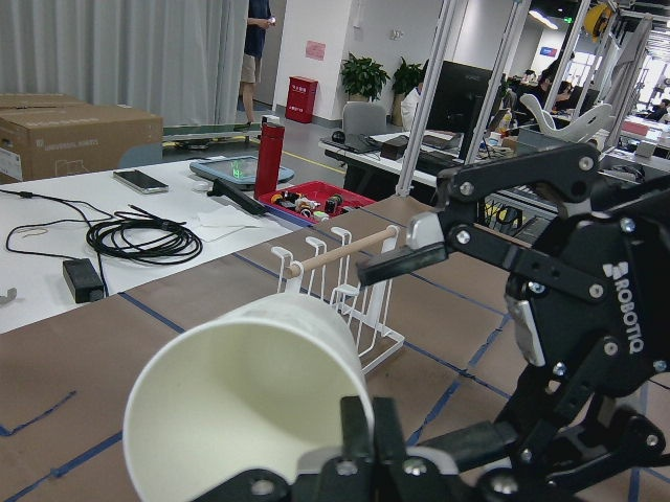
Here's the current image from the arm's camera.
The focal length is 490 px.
camera-to-point (344, 406) distance ... 0.150 m
shallower of point (48, 470) and point (99, 166) ... point (48, 470)
true distance point (48, 470) to point (616, 210) ... 0.516 m
point (616, 210)/point (161, 245) farther from lens ... point (161, 245)
